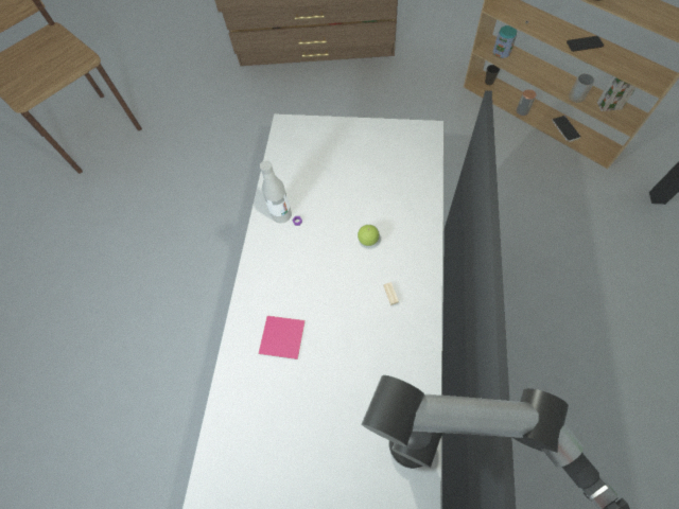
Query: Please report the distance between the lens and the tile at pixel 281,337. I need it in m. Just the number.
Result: 1.145
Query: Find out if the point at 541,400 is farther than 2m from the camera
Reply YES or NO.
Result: NO.
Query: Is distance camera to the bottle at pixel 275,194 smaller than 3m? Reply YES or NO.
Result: YES.
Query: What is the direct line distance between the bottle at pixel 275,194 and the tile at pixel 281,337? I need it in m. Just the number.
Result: 0.373
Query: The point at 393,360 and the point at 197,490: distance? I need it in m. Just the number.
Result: 0.533
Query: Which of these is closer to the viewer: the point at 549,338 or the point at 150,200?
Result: point at 549,338
